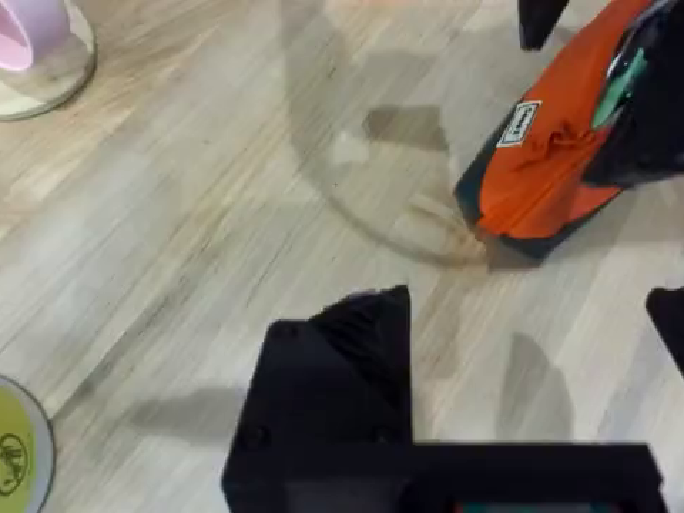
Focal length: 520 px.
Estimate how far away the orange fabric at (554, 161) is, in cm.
32.9
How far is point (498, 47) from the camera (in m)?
0.405
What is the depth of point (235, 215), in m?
0.331
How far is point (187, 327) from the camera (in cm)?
30.7
